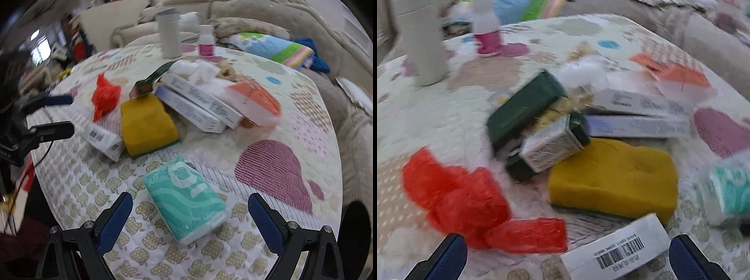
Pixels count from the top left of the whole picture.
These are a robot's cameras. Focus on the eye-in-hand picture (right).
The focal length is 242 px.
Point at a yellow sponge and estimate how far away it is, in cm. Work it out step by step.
Position in the image: (615, 182)
Edge pixels: (551, 166), (678, 189)
Size in the image = sqrt((678 - 551)^2 + (189 - 166)^2) = 129 px
Physical size ≈ 9.9 cm
Distance = focal length * physical size / size in the image = 242 * 9.9 / 129 = 18.6 cm
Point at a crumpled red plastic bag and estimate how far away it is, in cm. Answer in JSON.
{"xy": [465, 200], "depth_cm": 14.1}
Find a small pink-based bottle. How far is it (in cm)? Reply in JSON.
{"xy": [487, 27], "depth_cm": 32.3}
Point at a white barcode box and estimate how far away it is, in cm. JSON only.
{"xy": [615, 258], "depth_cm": 13.6}
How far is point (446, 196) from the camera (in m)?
0.141
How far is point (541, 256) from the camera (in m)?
0.166
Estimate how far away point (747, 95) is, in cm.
72.7
